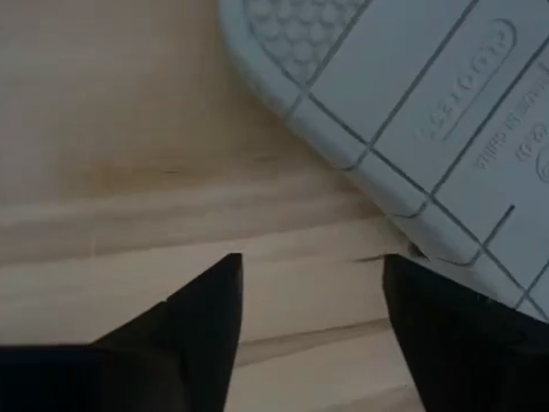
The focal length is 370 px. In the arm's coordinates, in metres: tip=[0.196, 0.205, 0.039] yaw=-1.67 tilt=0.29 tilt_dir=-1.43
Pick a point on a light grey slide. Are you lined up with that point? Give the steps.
Light grey slide: pixel (464, 98)
Spot straight below the gripper: (266, 217)
Offset right in the picture ≈ 0.051 m
Offset up in the picture ≈ 0.050 m
Picture right, in the arm's axes = (cos(yaw), sin(yaw)) = (cos(-1.67), sin(-1.67)) = (-0.099, -0.995)
Picture up, in the arm's axes = (-sin(yaw), cos(yaw)) = (0.995, -0.099)
Move = offset right × picture right + offset up × picture up = 0.051 × (-0.099, -0.995) + 0.050 × (0.995, -0.099) = (0.045, -0.056) m
New position = tip + move = (0.196, 0.205) + (0.045, -0.056) = (0.241, 0.149) m
Length of the move = √(0.045² + (-0.056)²) = 0.072 m
Lined up (within 0.02 m)? 0.072 ≥ 0.02, so no
